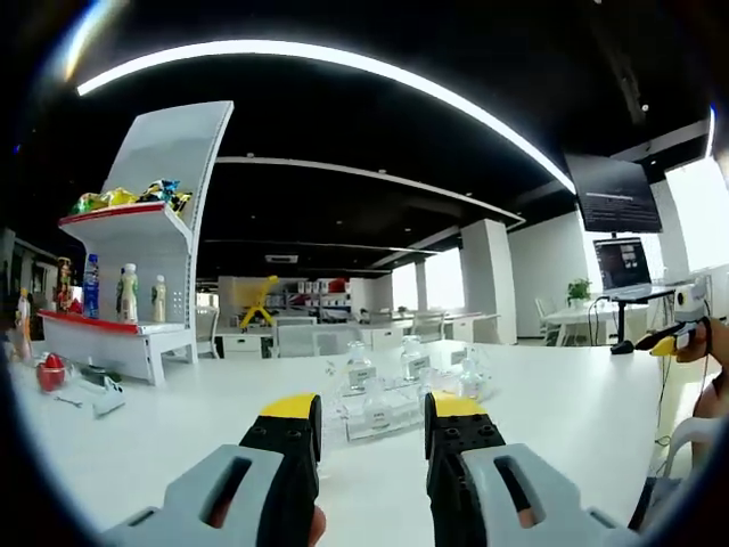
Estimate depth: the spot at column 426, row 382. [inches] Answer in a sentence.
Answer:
The depth of the spot at column 426, row 382 is 16.2 in.
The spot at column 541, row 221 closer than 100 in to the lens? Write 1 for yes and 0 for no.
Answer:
0
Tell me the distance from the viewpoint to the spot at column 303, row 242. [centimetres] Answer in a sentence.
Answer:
The camera sees the spot at column 303, row 242 at a depth of 517.5 cm.
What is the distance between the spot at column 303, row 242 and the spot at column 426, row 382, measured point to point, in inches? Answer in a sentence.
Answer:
Measured point to point, the spot at column 303, row 242 and the spot at column 426, row 382 are 201.7 in apart.
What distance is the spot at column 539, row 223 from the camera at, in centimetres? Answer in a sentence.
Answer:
From the lens, the spot at column 539, row 223 is about 433.7 cm away.
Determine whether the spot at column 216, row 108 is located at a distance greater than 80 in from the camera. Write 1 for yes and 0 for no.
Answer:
0
